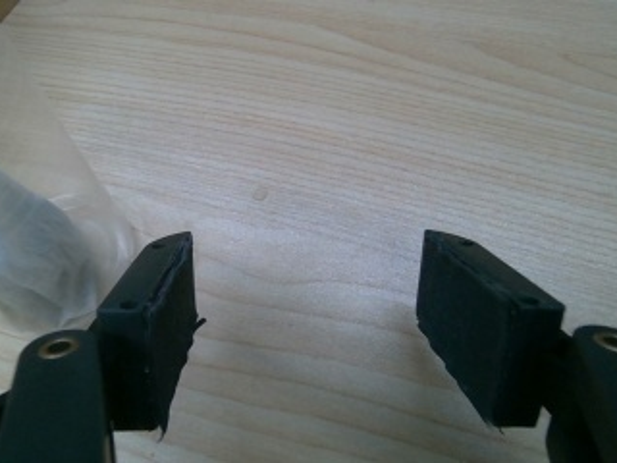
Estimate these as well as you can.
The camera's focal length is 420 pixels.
The photo places the cup at (8,240) at a depth of 8.9 cm.
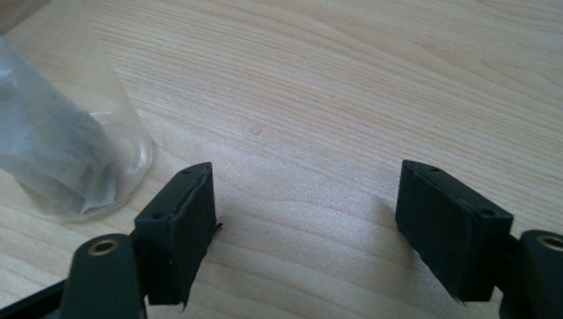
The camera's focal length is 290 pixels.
The photo places the cup at (59,148) at a depth of 8.4 cm.
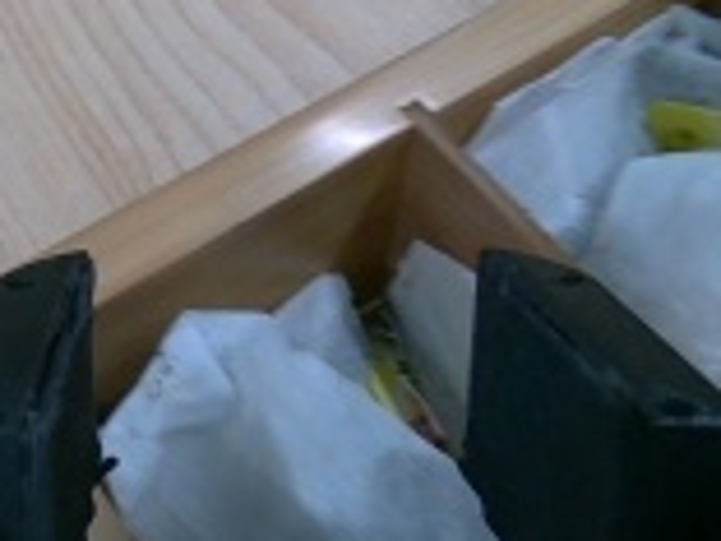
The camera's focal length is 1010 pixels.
The photo places the tea bag at (298,506) at a depth of 13.3 cm.
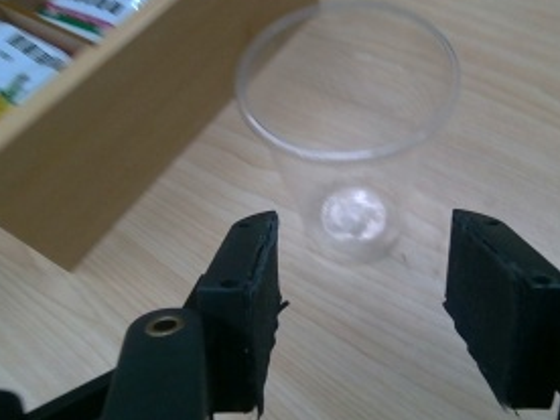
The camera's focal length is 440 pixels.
The photo places the cup at (350,122) at a depth of 24.8 cm.
